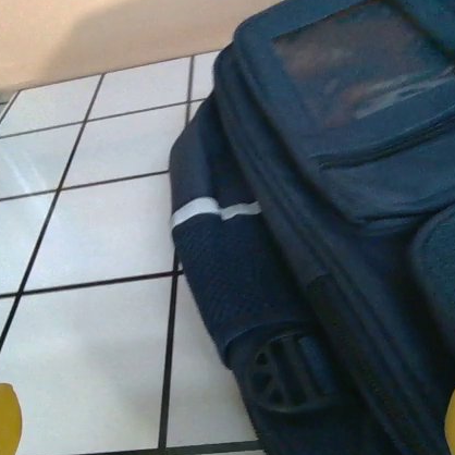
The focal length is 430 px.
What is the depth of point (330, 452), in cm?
15.0
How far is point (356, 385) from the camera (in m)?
0.15
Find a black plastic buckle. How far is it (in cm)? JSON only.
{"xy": [291, 377], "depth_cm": 15.8}
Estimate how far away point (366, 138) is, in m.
0.20
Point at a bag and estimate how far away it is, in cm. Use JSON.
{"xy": [395, 128], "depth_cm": 19.6}
